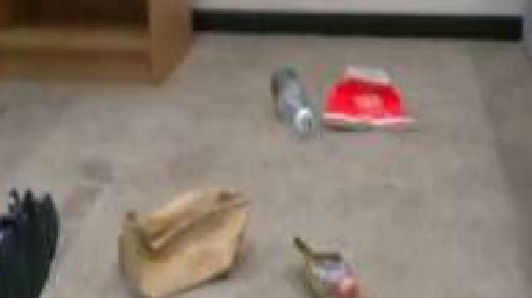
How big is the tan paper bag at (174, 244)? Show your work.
Real size ≈ 16.6 cm
Opposite edges: (121, 264), (247, 219)
Size in pixels = √((247 - 121)² + (264 - 219)²) = 134 px
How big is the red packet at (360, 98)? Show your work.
Real size ≈ 14.2 cm
Opposite edges: (325, 98), (400, 98)
Size in pixels = 400 - 325 = 75 px
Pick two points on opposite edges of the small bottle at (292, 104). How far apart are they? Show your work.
Real size ≈ 13.9 cm
Opposite edges: (276, 69), (306, 135)
Size in pixels = √((306 - 276)² + (135 - 69)²) = 72 px
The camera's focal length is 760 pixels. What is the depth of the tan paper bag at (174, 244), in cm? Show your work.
Distance = focal length · real size / size in pixels = 760 · 16.6 / 134 = 94.1 cm
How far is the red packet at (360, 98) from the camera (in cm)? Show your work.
Distance = focal length · real size / size in pixels = 760 · 14.2 / 75 = 143.9 cm
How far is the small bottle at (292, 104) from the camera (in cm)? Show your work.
Distance = focal length · real size / size in pixels = 760 · 13.9 / 72 = 146.7 cm
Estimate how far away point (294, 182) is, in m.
1.21
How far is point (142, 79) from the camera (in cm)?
163.4
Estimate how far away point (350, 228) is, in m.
1.08
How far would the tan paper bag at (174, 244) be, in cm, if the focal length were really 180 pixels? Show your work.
Distance = focal length · real size / size in pixels = 180 · 16.6 / 134 = 22.3 cm
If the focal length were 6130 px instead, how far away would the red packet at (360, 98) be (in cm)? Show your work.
Distance = focal length · real size / size in pixels = 6130 · 14.2 / 75 = 1160.6 cm
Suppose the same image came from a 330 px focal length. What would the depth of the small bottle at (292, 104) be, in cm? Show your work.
Distance = focal length · real size / size in pixels = 330 · 13.9 / 72 = 63.7 cm
